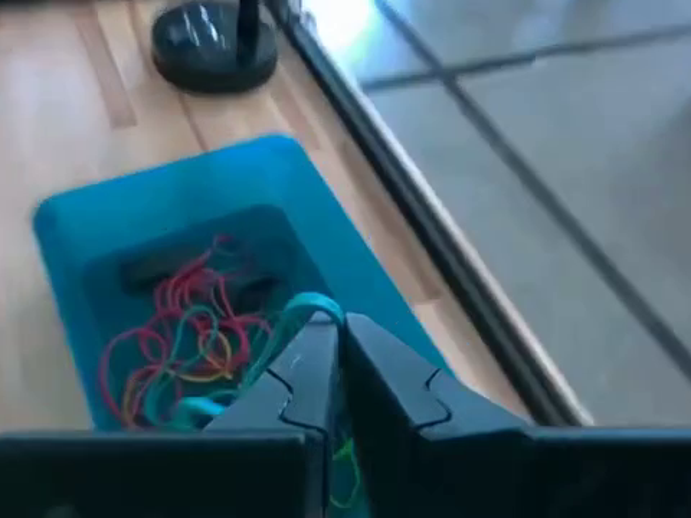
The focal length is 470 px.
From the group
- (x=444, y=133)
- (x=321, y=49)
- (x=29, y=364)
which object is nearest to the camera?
(x=29, y=364)

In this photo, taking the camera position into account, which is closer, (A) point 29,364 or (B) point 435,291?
(A) point 29,364

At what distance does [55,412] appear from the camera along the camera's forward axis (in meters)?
0.274

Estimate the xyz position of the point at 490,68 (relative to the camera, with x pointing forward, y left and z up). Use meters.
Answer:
(2.171, -0.647, 0.862)

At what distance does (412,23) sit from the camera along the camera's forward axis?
225.5 cm

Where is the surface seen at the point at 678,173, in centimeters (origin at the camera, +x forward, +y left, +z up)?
(201.1, -134.2, 34.7)

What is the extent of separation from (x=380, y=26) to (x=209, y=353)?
87.31 inches

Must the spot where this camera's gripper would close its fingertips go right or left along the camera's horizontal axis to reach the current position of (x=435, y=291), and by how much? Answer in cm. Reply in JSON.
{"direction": "right", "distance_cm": 7.0}

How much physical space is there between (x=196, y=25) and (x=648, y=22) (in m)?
3.028

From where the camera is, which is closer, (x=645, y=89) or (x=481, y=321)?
(x=481, y=321)

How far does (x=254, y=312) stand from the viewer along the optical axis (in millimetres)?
330

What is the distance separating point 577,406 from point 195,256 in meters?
0.293

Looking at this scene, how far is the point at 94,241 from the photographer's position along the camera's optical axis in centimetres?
31.8

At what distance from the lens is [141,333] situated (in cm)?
30.9

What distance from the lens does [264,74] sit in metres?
0.461

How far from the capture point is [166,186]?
0.321 meters

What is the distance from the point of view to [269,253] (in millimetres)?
365

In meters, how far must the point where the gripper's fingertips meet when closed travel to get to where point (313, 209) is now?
0.247

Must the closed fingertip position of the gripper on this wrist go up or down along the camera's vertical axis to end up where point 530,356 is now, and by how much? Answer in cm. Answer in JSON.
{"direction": "down", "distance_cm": 5.3}

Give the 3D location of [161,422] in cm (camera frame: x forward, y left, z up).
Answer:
(28.2, 11.4, -10.1)

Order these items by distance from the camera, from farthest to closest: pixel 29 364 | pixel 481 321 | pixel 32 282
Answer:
pixel 481 321
pixel 32 282
pixel 29 364

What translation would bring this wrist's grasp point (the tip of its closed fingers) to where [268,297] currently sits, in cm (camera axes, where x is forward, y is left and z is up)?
(23.1, 5.7, -1.0)

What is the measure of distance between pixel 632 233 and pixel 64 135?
1.877 meters

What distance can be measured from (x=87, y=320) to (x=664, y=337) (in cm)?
170.9

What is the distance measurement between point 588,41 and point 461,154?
123.1 cm

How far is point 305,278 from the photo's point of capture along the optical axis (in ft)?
1.181
